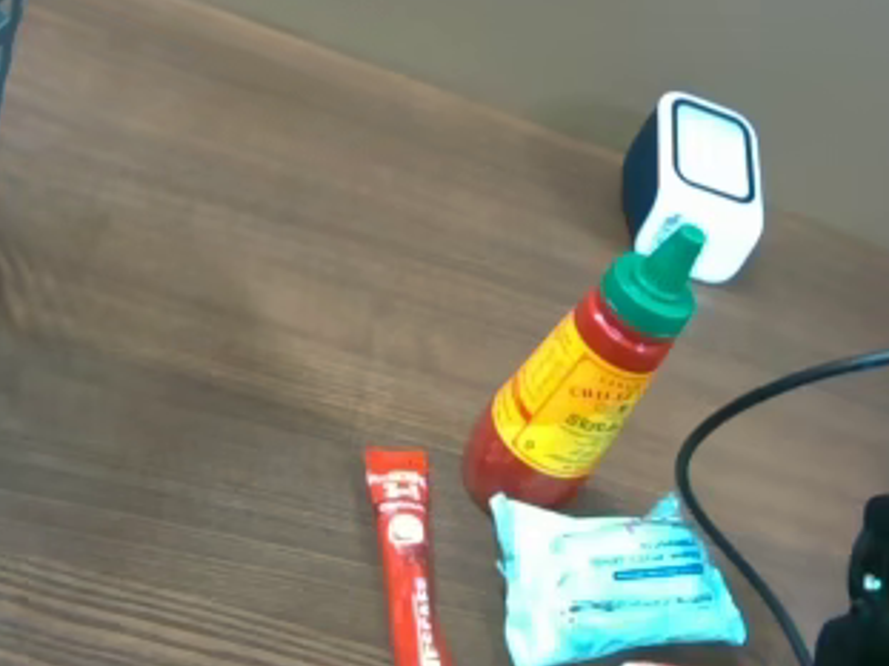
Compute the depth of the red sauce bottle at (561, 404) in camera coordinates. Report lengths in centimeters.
Estimated at 43.0 centimeters.

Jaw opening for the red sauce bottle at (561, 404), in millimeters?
49 millimeters wide.

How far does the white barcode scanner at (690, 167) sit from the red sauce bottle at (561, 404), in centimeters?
I get 32.7 centimeters.

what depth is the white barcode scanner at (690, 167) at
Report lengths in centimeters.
Around 68.4 centimeters.

